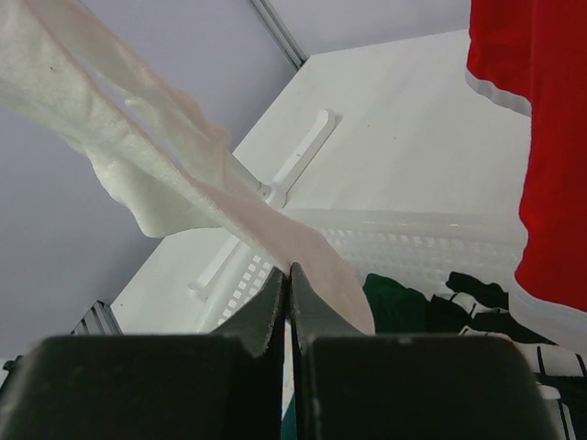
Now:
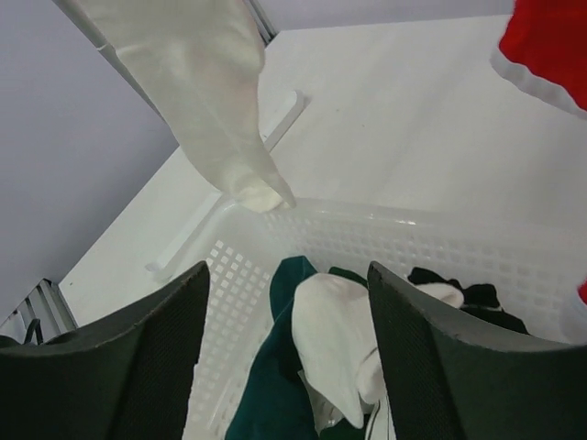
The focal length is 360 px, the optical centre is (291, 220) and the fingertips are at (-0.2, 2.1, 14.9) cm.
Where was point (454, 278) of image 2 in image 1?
[492, 281]
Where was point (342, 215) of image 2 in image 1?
[375, 223]
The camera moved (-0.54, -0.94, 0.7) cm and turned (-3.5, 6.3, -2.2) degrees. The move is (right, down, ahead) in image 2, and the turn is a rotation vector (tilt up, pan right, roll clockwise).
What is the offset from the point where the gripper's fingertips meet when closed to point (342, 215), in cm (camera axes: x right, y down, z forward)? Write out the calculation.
Same point in image 1: (375, 223)
Lens distortion: small, but the parallax is too slight for a reliable depth
Depth: about 28.9 cm
Right of the camera = (x - centre x) * depth / focal length = (342 - 291) * 28.9 / 360 = 4.1 cm
Down from the camera = (y - centre y) * depth / focal length = (215 - 220) * 28.9 / 360 = -0.4 cm
Offset = (right, down, depth) - fingertips = (4.1, -0.4, 28.9) - (-0.2, 2.1, 14.9) = (4.3, -2.5, 14.0) cm
Would closing now pinch that exact spot? no
